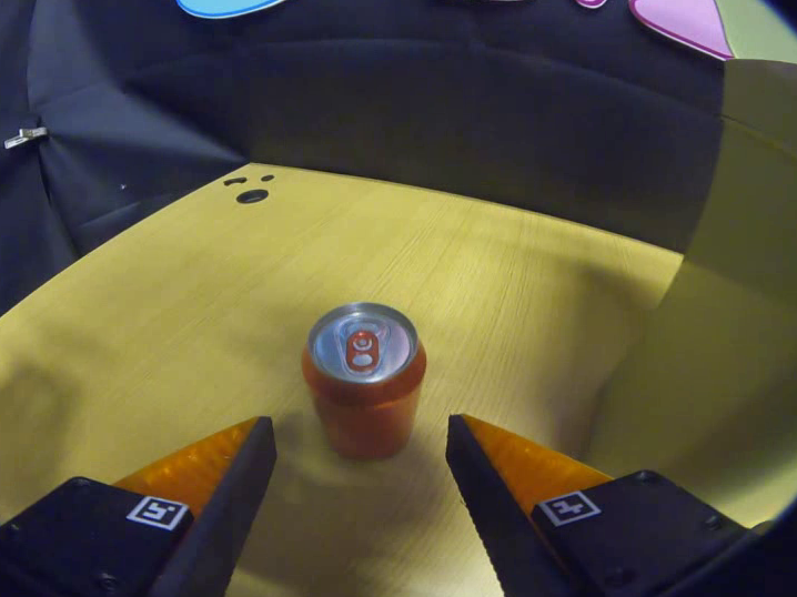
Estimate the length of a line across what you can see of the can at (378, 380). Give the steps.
Physical size ≈ 5.2 cm
Endpoints: (305, 380), (422, 380)
Size in the image = 422 − 305 = 117 px
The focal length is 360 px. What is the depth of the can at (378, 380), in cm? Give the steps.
Distance = focal length × physical size ÷ size in the image = 360 × 5.2 ÷ 117 = 16.0 cm
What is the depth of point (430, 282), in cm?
34.6
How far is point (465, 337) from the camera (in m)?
0.286
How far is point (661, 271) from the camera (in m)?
0.335
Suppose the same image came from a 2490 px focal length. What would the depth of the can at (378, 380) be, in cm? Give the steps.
Distance = focal length × physical size ÷ size in the image = 2490 × 5.2 ÷ 117 = 110.7 cm
